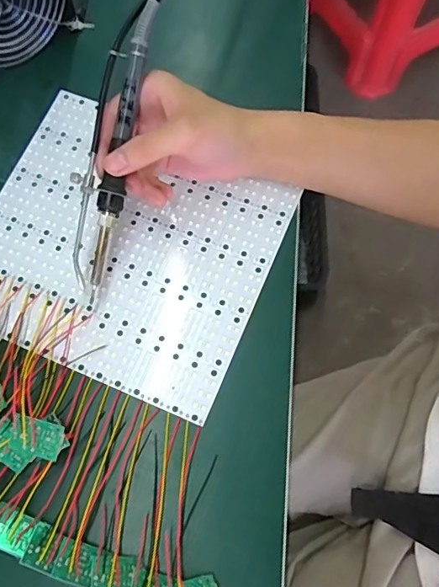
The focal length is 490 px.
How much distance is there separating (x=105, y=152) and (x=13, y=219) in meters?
0.111

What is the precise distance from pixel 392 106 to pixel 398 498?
1.210 meters

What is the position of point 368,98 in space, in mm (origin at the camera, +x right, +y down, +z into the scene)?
(384, -502, 1378)

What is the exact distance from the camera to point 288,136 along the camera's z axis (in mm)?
391

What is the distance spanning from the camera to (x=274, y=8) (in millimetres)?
489

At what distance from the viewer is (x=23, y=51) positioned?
17.76 inches

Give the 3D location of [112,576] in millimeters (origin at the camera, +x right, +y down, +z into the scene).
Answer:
(-71, 187, 300)

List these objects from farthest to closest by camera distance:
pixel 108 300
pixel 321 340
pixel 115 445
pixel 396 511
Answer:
pixel 321 340, pixel 396 511, pixel 108 300, pixel 115 445

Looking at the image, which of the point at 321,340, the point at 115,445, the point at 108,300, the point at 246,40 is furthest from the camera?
the point at 321,340

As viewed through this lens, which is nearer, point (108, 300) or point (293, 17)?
point (108, 300)

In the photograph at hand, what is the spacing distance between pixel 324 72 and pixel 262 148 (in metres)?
1.106

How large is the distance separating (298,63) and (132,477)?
1.371 feet

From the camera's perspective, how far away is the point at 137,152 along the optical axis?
1.135 feet

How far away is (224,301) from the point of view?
0.389 meters

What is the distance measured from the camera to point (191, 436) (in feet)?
1.158

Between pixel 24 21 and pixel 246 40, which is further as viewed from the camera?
pixel 246 40

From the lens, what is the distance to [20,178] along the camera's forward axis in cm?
42.2

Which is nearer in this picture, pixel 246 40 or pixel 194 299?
pixel 194 299

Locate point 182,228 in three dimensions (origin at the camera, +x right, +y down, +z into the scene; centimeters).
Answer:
(-3.2, -5.2, 41.0)

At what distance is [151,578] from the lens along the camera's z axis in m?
0.307

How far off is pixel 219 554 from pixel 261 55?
45.2 centimetres

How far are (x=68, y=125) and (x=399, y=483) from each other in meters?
0.439

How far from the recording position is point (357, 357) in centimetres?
110.9
